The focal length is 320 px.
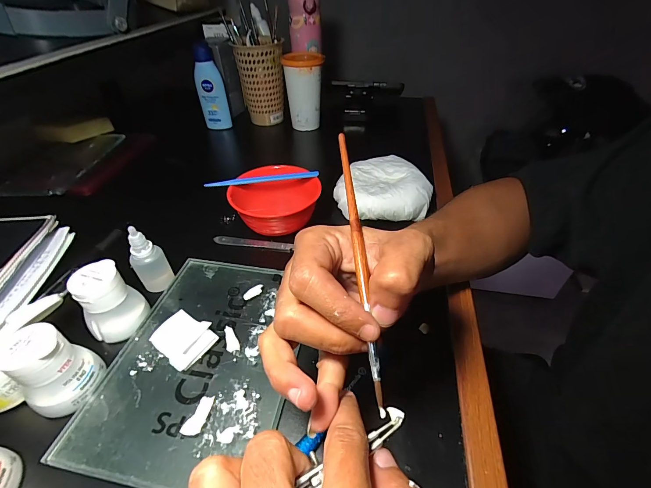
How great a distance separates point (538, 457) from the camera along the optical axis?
34.6 cm

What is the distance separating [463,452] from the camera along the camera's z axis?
0.224 metres

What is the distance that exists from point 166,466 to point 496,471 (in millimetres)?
219

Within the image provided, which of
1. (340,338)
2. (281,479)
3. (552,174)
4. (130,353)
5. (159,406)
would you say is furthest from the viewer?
(552,174)

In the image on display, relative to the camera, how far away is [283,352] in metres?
0.172

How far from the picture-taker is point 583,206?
28.5 cm

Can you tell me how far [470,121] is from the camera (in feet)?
3.617

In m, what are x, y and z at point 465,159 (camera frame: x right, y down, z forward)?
(0.523, -0.315, 1.206)

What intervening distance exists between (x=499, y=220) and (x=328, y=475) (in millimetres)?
269

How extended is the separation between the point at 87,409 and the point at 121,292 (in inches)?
3.58

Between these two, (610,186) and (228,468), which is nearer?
(228,468)

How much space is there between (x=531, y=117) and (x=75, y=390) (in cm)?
130.5

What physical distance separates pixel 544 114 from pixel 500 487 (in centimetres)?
117.5

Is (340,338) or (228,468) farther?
(340,338)

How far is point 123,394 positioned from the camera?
25.4cm

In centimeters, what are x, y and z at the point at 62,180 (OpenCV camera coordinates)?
(-39.4, -9.5, 48.3)

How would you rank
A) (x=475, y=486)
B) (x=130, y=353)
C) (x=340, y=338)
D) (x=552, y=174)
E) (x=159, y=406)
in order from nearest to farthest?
(x=340, y=338) → (x=475, y=486) → (x=159, y=406) → (x=130, y=353) → (x=552, y=174)

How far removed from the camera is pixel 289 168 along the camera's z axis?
1.366 feet

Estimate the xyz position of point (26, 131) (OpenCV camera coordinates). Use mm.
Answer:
(-508, -190, 546)

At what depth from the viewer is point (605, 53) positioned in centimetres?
82.6

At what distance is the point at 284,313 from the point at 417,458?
148 millimetres

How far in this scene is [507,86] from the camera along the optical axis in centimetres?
98.0

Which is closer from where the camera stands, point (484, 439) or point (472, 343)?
point (484, 439)
